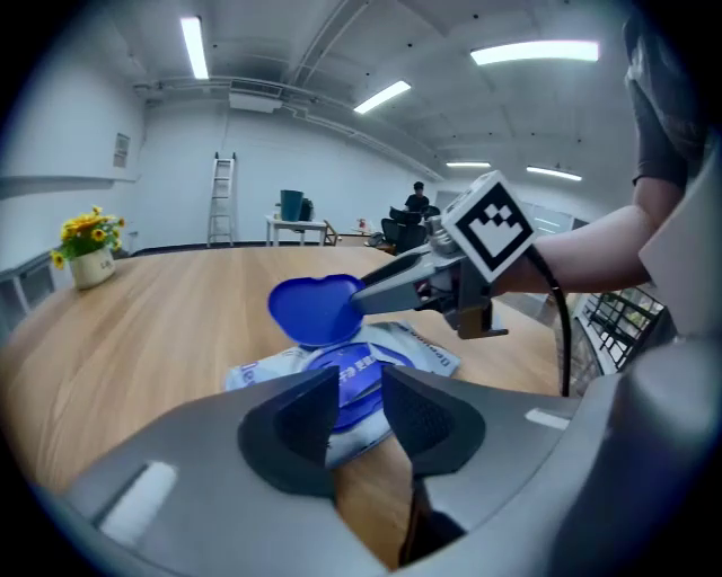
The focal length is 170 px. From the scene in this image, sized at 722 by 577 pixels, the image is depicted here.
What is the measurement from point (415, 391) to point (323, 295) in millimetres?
134

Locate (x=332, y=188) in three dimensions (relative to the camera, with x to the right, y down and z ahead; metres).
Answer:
(-0.629, -2.200, 3.607)

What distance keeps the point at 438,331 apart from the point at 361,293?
0.158 m

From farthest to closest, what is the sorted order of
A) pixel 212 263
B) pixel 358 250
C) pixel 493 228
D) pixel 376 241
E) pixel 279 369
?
pixel 376 241
pixel 358 250
pixel 212 263
pixel 279 369
pixel 493 228

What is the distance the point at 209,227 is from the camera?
2.439 m

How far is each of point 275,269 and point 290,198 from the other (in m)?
1.295

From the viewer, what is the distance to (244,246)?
303.5 centimetres

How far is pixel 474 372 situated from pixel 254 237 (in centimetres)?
388.9

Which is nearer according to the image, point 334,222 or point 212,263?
point 212,263

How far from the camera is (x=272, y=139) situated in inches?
99.06

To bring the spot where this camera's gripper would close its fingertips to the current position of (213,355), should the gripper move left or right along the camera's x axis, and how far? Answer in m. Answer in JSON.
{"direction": "left", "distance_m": 0.162}

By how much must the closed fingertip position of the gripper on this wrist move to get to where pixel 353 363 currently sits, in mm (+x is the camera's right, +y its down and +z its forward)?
(-13, 13, 24)

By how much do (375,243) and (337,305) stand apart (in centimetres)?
148.6

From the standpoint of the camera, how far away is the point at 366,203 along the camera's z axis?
4216 mm

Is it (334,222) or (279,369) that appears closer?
(279,369)

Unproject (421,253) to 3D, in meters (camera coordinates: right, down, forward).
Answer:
(0.077, -0.038, 0.203)

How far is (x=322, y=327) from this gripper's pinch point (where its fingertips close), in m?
0.070

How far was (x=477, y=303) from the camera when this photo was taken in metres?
0.124

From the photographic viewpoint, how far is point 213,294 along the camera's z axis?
0.782 feet

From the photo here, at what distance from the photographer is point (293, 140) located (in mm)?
2737

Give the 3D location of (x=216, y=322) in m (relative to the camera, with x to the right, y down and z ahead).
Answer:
(-0.190, 0.052, 0.183)

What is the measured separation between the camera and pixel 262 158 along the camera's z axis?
2.588 metres

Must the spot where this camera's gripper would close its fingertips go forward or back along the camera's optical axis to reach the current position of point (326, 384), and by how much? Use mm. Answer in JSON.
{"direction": "back", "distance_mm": 28}

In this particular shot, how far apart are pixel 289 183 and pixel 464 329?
3.945 metres

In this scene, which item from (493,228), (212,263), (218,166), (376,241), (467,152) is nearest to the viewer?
(493,228)

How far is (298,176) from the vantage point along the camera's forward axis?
311.5 cm
